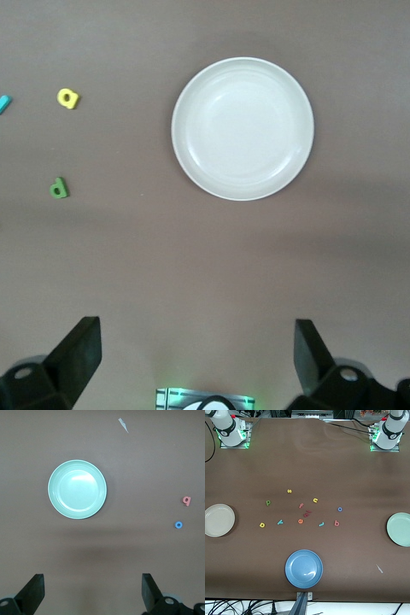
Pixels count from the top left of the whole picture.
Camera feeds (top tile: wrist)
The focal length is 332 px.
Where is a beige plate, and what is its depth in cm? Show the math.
Location: (243, 129)
Opposite edges: (243, 57), (243, 201)
Span in the image = 201 - 57 = 144 px
Actual span ≈ 20.0 cm
Distance from the camera = focal length * actual span / span in the image = 332 * 20.0 / 144 = 46.1 cm
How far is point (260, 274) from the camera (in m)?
0.561
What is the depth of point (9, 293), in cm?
59.3
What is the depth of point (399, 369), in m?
0.614
